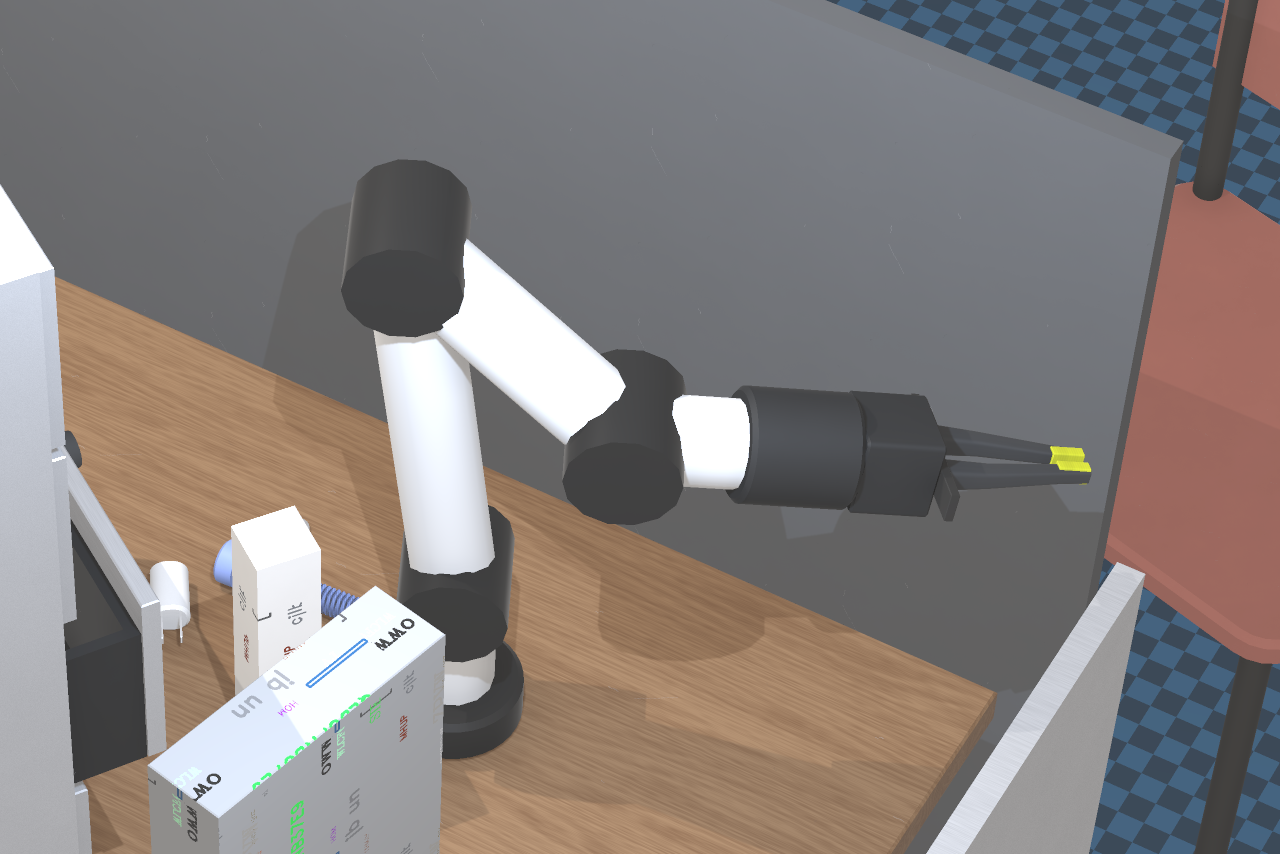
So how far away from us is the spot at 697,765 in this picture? I'd estimate 2.84 meters.
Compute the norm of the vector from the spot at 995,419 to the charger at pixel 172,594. approx 0.57 meters
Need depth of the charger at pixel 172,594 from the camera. 2.88 meters, roughly.
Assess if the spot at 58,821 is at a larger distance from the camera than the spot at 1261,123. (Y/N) N
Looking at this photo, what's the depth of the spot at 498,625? The spot at 498,625 sits about 2.74 meters away.
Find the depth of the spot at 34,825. 2.60 meters from the camera.
